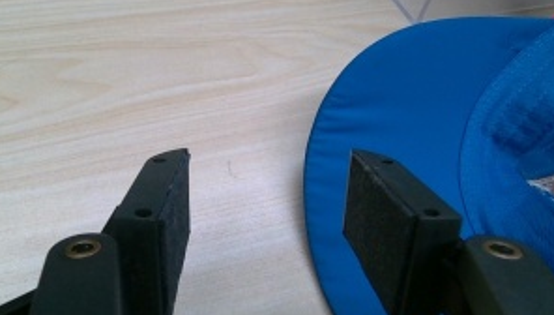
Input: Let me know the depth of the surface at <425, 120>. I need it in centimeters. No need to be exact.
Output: 18 centimeters
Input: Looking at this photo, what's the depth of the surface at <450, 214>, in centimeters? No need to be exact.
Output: 8 centimeters
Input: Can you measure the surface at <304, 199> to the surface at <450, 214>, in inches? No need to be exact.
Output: 3 inches
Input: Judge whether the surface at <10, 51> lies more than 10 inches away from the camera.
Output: nope
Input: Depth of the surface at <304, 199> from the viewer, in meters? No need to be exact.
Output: 0.16 meters
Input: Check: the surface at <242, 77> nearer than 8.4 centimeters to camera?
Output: nope
